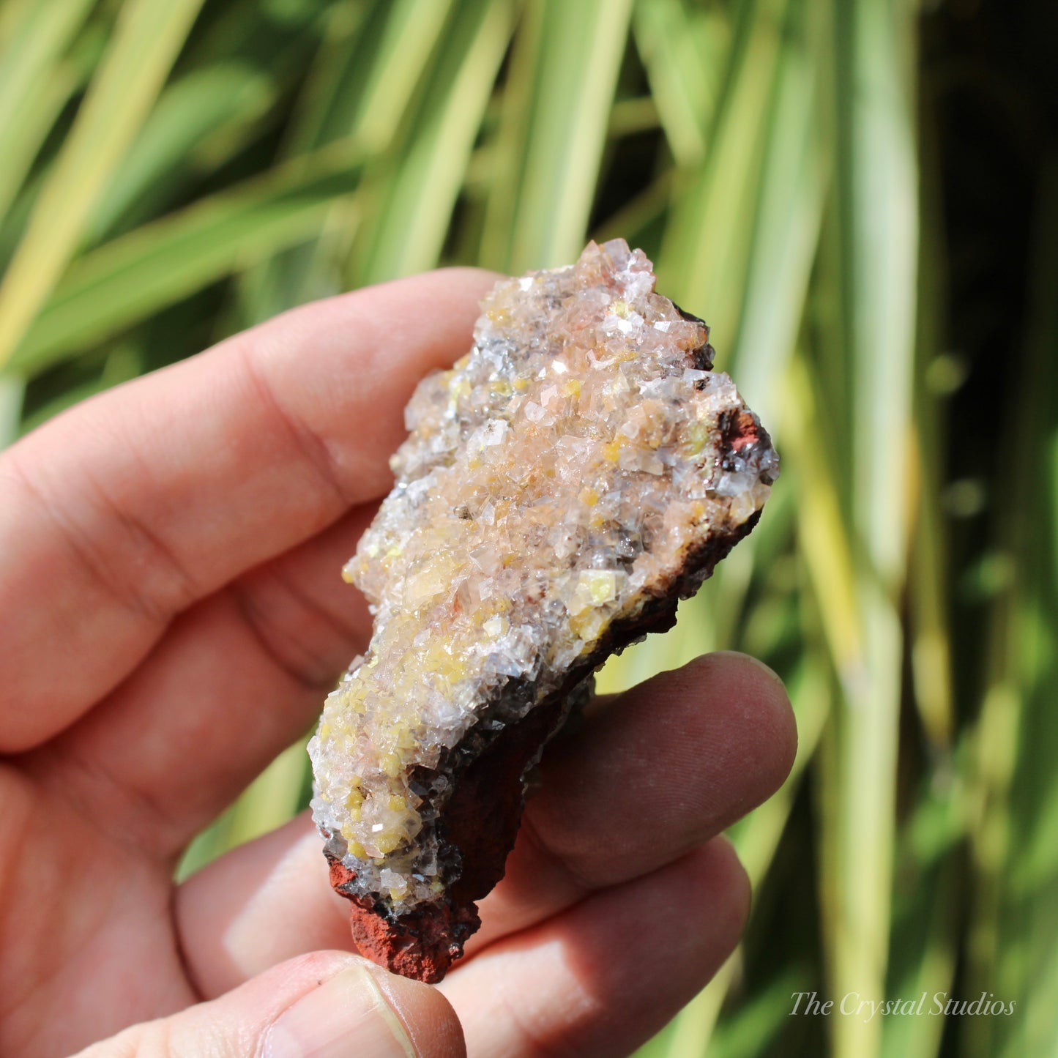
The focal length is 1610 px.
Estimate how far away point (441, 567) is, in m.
0.154
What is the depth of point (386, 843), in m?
0.150
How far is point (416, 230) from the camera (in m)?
0.221
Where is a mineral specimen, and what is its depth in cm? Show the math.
Pixel: (520, 578)
Edge pixels: (356, 943), (648, 261)
Size in the image = √((648 - 356)² + (943 - 261)²) = 742 px
True size ≈ 7.0 cm
Depth = focal length × true size / size in the image = 1610 × 7.0 / 742 = 15.2 cm
